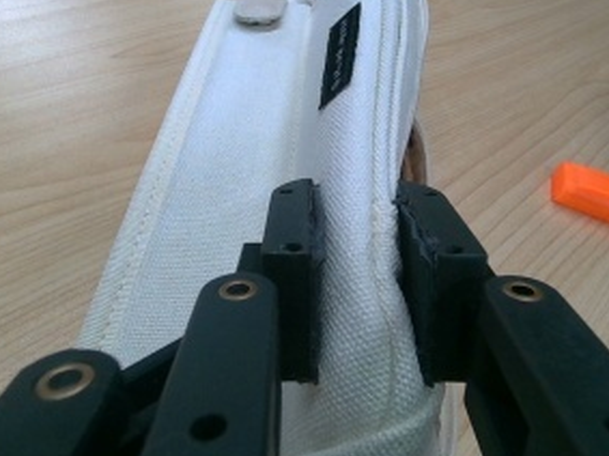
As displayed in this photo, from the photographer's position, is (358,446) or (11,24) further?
(11,24)

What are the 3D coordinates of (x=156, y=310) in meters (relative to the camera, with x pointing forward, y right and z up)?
(0.162, -0.051, -0.028)

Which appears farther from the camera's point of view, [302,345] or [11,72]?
[11,72]

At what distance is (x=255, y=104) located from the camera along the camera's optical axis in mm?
217

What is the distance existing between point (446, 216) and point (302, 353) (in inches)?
1.54

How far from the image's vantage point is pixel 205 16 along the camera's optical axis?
0.275 metres

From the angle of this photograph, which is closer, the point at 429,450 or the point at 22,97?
the point at 429,450

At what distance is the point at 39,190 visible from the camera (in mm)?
187

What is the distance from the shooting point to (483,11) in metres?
0.349

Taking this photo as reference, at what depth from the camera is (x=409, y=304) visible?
0.091m

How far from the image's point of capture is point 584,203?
235mm

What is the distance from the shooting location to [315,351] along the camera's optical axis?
0.088 metres

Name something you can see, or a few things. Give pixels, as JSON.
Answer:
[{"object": "white fabric pencil case", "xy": [300, 132]}]

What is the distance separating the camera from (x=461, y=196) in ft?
0.753

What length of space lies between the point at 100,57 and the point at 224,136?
0.087 metres

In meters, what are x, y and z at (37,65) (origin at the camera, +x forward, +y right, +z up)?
(0.226, -0.126, 0.077)

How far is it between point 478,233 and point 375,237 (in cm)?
13.7

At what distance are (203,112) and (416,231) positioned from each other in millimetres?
152
